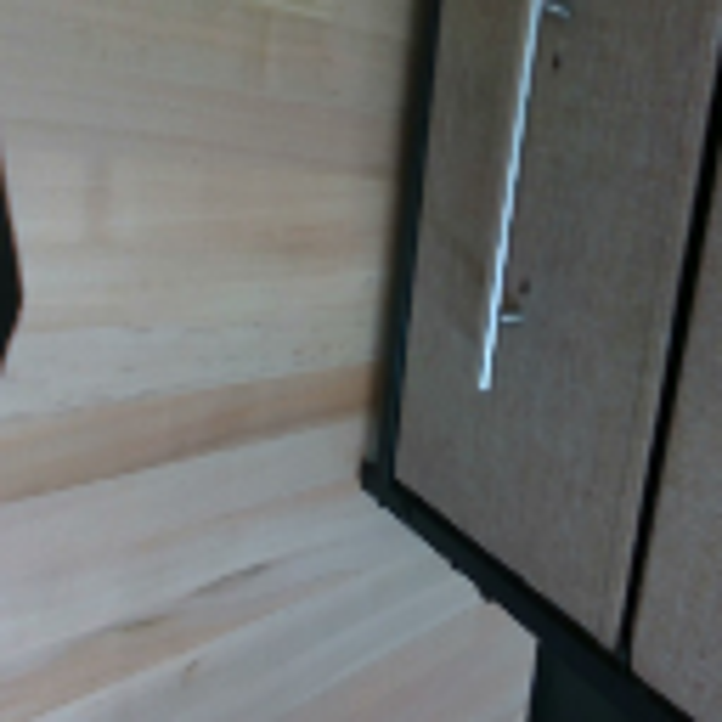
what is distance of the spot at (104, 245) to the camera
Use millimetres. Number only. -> 407
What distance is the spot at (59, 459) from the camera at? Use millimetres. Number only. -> 413
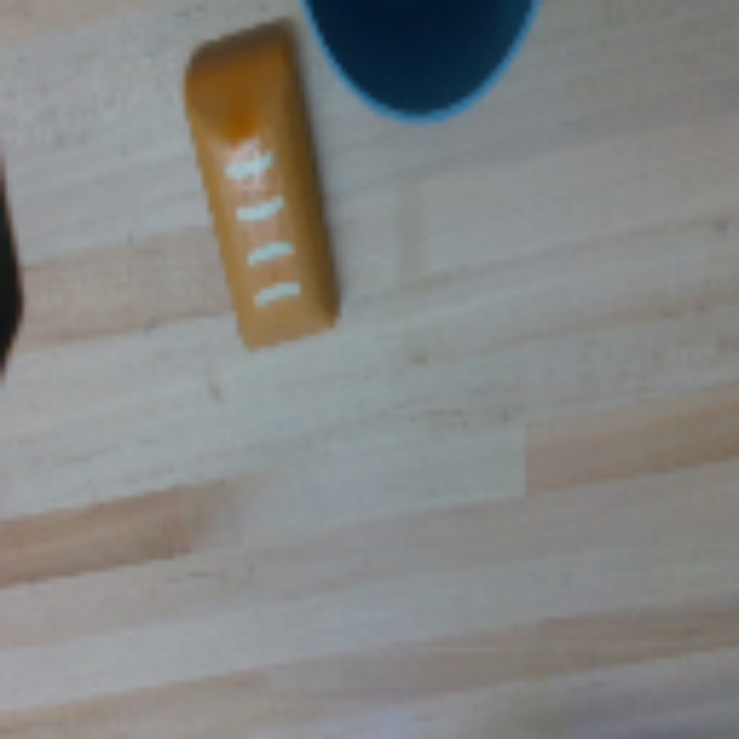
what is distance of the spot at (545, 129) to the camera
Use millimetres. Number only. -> 323
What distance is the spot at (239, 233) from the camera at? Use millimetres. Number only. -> 319
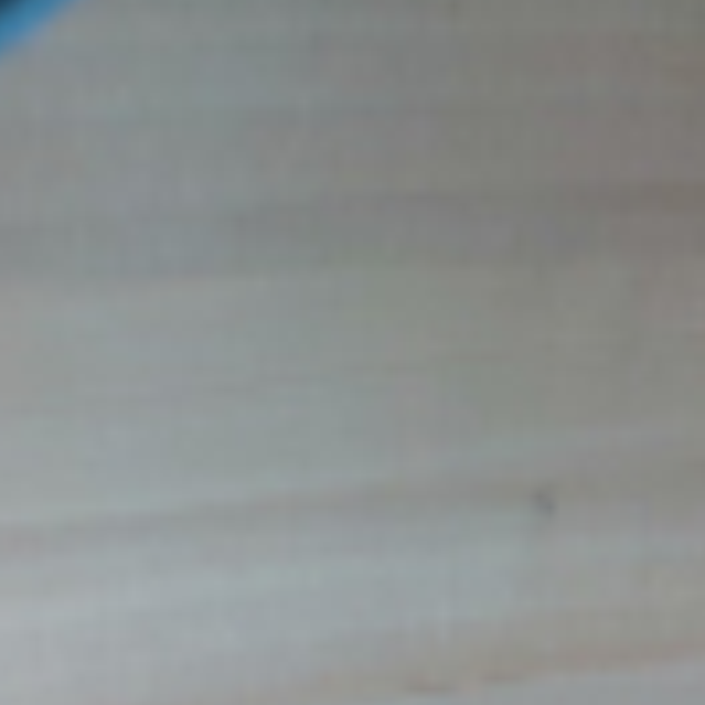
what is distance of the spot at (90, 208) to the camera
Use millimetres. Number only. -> 231
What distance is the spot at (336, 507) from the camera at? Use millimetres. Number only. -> 265
